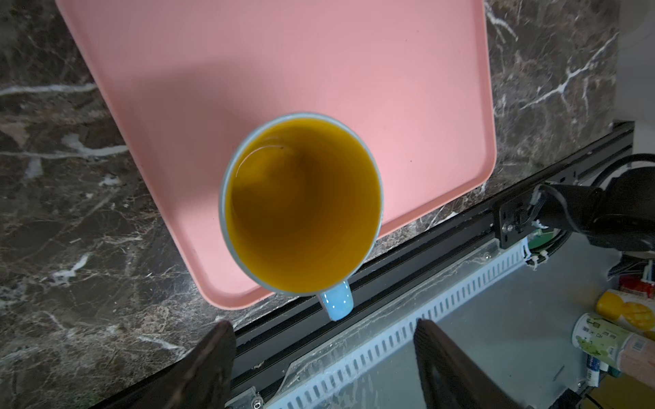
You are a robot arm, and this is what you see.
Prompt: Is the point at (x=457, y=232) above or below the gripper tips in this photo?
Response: above

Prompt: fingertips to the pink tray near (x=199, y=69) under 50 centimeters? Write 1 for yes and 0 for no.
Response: 1

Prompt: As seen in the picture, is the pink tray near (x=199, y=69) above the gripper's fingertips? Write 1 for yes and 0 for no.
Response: 1

